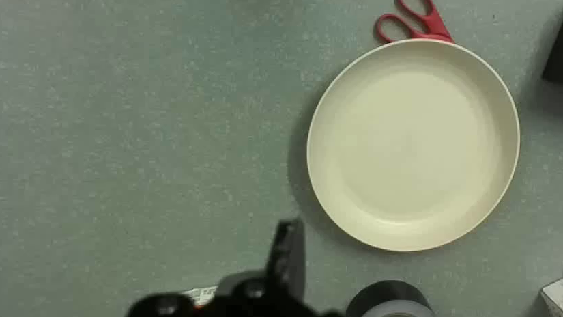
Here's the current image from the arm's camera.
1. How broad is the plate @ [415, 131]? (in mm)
252 mm
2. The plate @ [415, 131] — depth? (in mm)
605 mm
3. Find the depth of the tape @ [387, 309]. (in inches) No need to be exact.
24 in
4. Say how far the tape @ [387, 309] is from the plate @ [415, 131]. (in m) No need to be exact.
0.22 m
